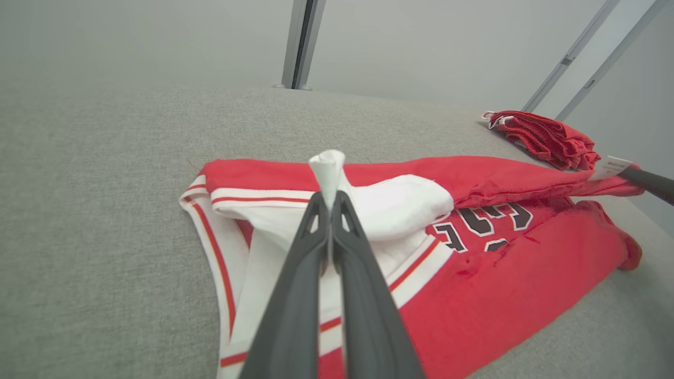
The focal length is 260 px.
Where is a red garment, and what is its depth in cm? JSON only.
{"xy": [555, 142], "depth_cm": 39.2}
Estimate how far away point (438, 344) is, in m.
0.145
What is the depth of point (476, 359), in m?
0.147
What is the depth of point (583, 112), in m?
1.020
